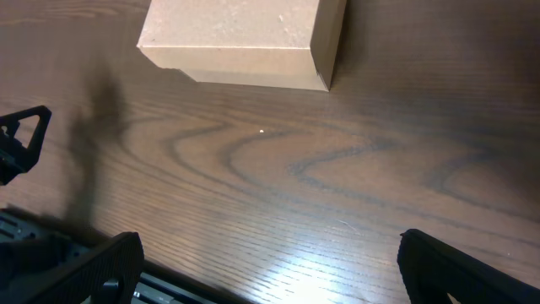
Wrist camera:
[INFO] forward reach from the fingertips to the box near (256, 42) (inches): 7.3
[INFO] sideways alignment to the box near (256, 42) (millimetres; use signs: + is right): -11
